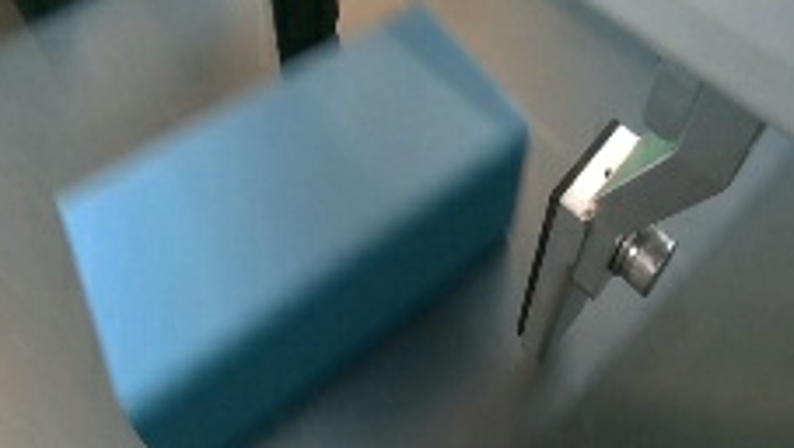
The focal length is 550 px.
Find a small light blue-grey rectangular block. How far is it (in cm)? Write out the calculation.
Location: (243, 257)
Edge pixels: (106, 355), (481, 74)
Apparent span = √((481 - 106)² + (355 - 74)²) = 469 px
Physical span ≈ 9.8 cm
Depth = focal length · physical span / apparent span = 550 · 9.8 / 469 = 11.5 cm
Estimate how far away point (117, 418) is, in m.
0.134
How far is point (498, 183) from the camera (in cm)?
13.3
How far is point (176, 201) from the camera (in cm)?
12.2
